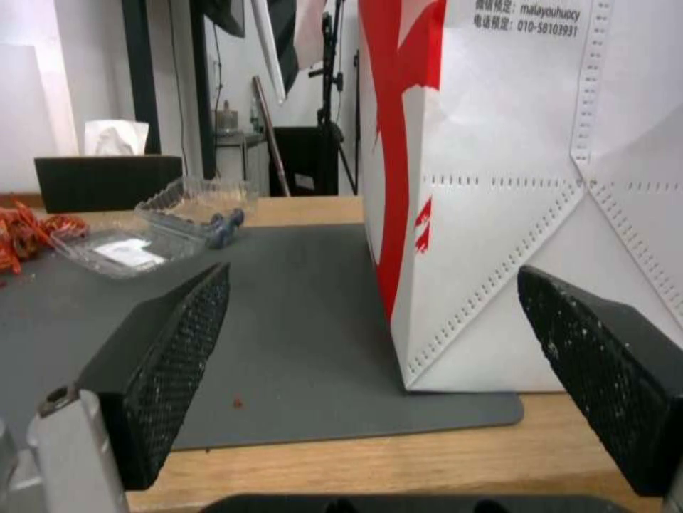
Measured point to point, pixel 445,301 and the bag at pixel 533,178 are 6 cm apart.
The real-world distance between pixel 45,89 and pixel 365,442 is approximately 84 cm.
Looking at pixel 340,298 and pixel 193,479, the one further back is pixel 340,298.
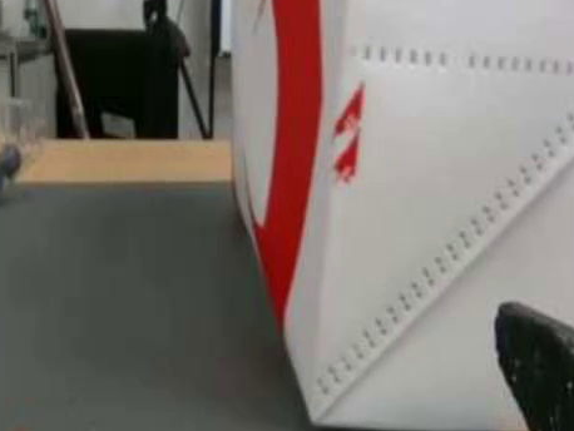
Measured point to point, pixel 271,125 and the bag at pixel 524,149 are 10 cm apart.
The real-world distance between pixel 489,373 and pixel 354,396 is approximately 4 cm.
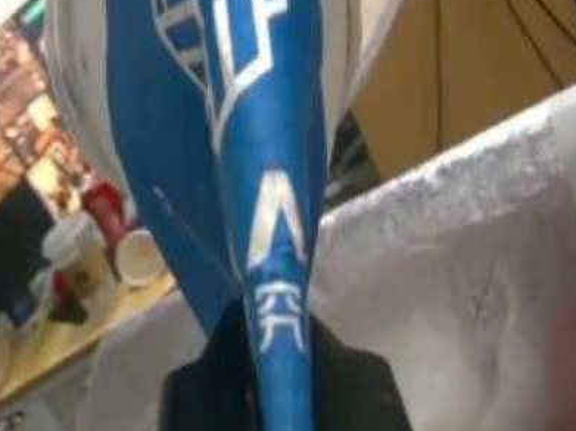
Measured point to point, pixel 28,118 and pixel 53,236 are 21 cm apart.
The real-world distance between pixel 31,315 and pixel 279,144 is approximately 149 cm.
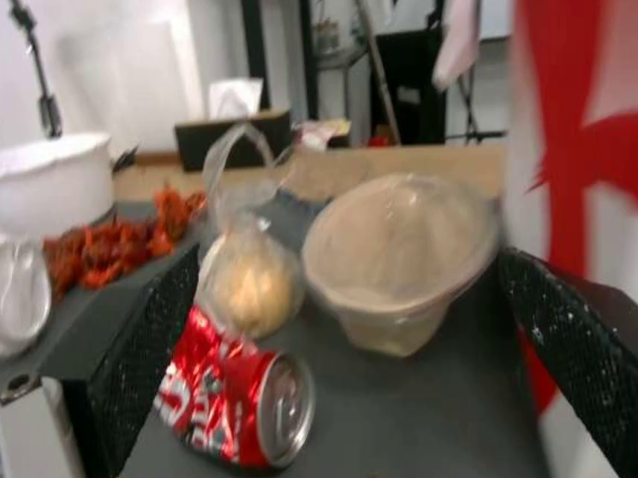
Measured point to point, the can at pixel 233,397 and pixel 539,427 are 20 cm apart.
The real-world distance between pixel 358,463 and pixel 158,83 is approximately 79 cm.
